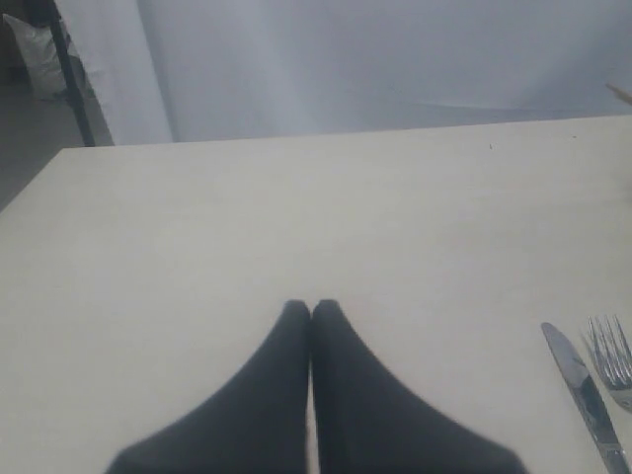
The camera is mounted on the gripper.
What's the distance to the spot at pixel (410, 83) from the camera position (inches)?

about 34 inches

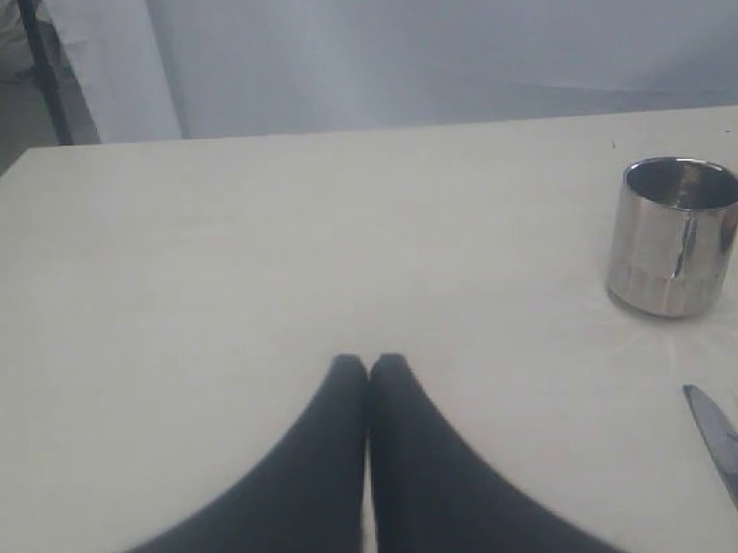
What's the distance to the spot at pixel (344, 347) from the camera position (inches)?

about 16 inches

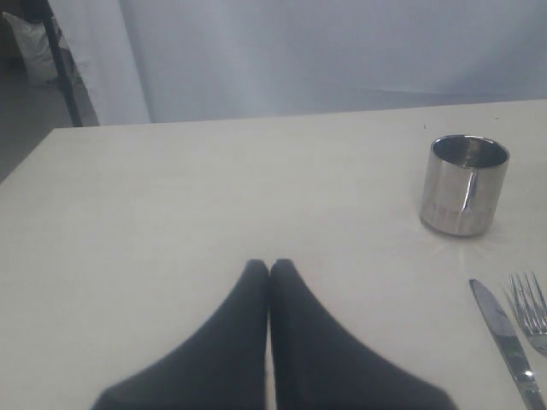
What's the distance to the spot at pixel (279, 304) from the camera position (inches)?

about 4 inches

